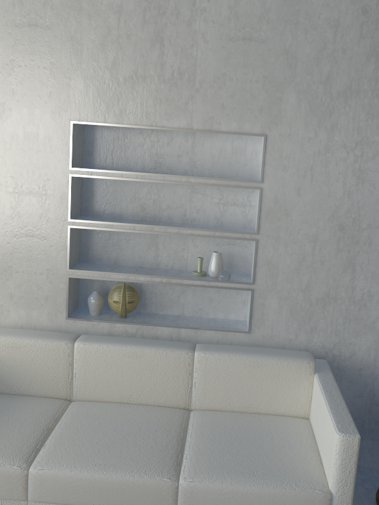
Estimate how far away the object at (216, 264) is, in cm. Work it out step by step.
Edges: (217, 251), (215, 278)
Actual size ≈ 13.9 cm
Size in the image = √((217 − 215)² + (278 − 251)²) = 27 px
Focal length ≈ 580 px
Distance = focal length × actual size ÷ size in the image = 580 × 13.9 ÷ 27 = 298.6 cm
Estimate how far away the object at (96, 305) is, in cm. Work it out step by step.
Edges: (95, 291), (95, 316)
Actual size ≈ 13.3 cm
Size in the image = 316 − 291 = 25 px
Distance = focal length × actual size ÷ size in the image = 580 × 13.3 ÷ 25 = 308.6 cm
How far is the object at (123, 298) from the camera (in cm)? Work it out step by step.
Edges: (122, 283), (122, 317)
Actual size ≈ 17.5 cm
Size in the image = 317 − 283 = 34 px
Distance = focal length × actual size ÷ size in the image = 580 × 17.5 ÷ 34 = 298.5 cm
